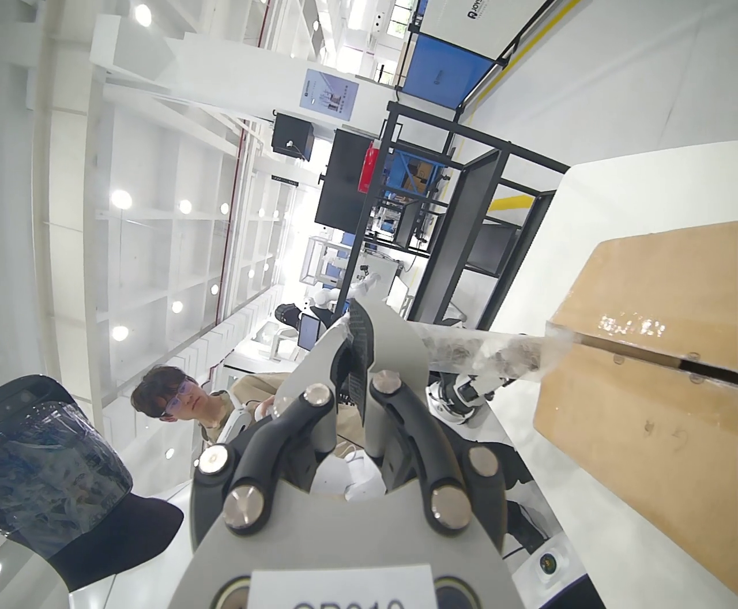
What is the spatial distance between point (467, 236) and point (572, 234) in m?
0.306

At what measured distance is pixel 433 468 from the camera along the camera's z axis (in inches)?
2.48

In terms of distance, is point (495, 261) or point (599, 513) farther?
point (495, 261)

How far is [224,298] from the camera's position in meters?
5.235

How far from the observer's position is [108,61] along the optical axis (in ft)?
7.396

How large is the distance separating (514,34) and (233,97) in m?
3.086

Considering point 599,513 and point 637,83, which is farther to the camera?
point 637,83

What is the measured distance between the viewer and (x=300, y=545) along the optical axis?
0.169ft

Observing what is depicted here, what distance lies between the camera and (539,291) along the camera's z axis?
2.089ft

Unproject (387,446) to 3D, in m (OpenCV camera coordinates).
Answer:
(0.007, 0.043, 0.086)

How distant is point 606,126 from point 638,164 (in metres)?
1.219

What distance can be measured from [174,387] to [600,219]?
1.258 m

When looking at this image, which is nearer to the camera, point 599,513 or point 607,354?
point 607,354

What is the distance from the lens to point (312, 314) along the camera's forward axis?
5.892ft

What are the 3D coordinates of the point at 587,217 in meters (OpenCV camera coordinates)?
(0.456, -0.187, 0.539)

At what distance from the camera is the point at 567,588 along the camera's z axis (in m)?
0.583

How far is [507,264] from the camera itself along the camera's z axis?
119.3 centimetres
